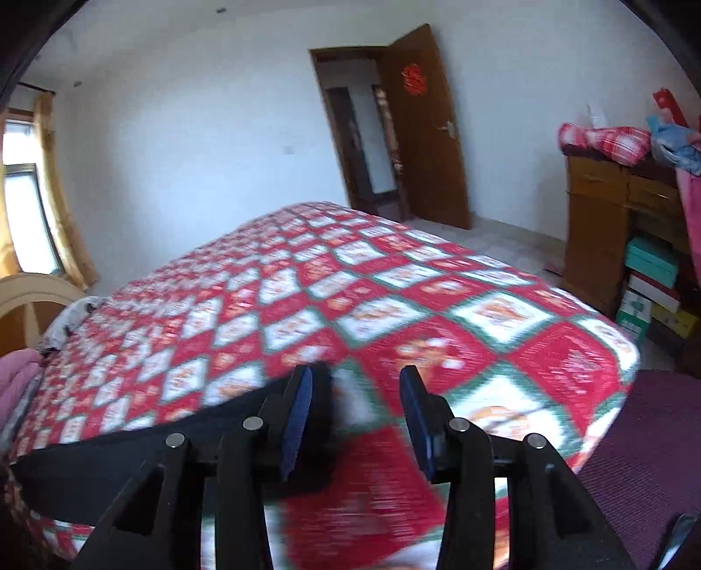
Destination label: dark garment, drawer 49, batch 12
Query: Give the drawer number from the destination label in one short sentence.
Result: The drawer number is 49.
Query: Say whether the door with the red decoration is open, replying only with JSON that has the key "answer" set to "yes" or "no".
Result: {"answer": "yes"}
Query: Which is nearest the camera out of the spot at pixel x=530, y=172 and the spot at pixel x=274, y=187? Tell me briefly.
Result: The spot at pixel x=530, y=172.
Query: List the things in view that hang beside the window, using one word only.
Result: Curtains
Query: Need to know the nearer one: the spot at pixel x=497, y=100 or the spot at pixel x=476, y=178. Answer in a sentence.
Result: The nearer one is the spot at pixel x=497, y=100.
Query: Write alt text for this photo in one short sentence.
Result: A bedroom with a large bed under a red, white and green patterned cover, seen past dark gripper fingers.
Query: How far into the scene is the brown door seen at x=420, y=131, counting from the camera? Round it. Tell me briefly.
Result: 2.2m, roughly.
